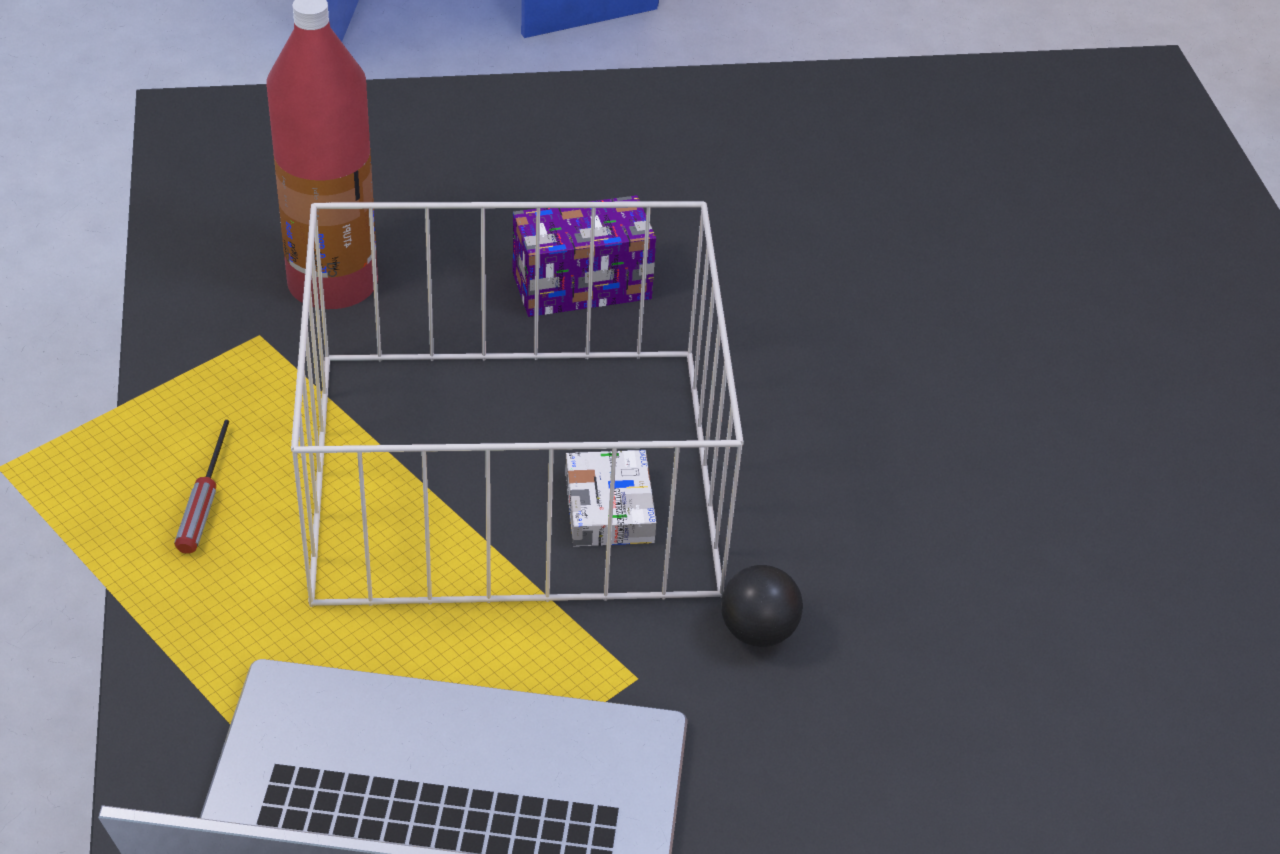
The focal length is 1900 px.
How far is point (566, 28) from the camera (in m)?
3.356
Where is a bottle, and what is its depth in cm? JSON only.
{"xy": [322, 157], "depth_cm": 169.9}
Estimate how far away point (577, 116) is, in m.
2.070
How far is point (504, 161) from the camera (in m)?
2.006
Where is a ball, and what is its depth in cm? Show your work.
Pixel: (761, 605)
Edge pixels: (721, 606), (802, 606)
Size in the image = 802 - 721 = 81 px
Physical size ~ 6.5 cm
Depth = focal length * physical size / size in the image = 1900 * 6.5 / 81 = 152.5 cm
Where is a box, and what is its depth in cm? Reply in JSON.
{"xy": [573, 257], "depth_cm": 179.4}
